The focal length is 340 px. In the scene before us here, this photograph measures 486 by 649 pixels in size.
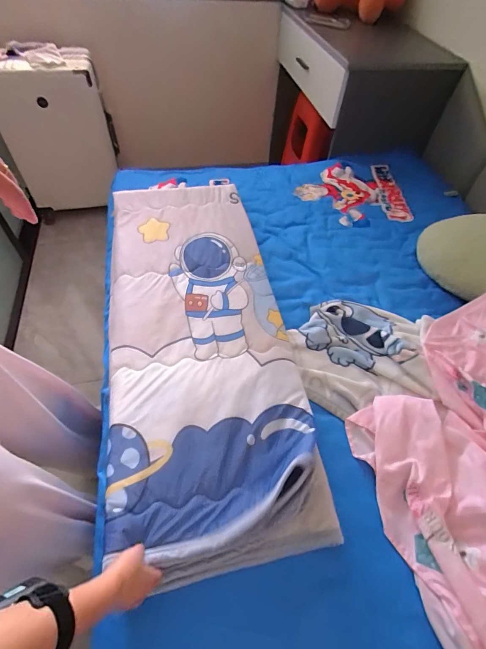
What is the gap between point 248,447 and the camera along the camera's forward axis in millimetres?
590

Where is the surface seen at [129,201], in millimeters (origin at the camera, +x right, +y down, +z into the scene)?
(-316, -342, 931)

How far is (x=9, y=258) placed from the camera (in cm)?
118.4

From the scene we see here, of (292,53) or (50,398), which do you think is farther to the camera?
(292,53)

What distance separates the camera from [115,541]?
479 millimetres

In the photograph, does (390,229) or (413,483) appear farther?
(390,229)

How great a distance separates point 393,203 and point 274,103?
790mm

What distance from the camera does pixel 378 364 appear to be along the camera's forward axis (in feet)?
2.380

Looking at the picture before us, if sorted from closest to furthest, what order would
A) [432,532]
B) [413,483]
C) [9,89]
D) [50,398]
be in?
[432,532], [413,483], [50,398], [9,89]

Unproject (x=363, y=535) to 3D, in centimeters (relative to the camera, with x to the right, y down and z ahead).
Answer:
(19.9, 35.0, 55.6)

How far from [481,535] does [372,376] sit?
30.6 centimetres

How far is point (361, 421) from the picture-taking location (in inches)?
25.60

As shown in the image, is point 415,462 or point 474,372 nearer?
point 415,462

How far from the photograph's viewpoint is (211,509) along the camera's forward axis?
0.531 m

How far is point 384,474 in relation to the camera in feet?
1.945

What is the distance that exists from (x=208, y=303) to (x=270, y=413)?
0.283 metres

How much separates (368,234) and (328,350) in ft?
1.387

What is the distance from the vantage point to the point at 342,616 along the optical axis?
19.00 inches

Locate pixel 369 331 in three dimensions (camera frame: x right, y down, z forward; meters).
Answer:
(0.286, 0.016, 0.755)

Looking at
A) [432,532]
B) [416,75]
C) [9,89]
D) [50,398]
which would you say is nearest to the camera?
[432,532]

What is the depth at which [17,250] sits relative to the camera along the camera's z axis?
1.241m

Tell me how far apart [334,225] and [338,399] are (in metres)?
0.537

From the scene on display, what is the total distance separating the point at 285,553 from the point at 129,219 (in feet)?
2.722
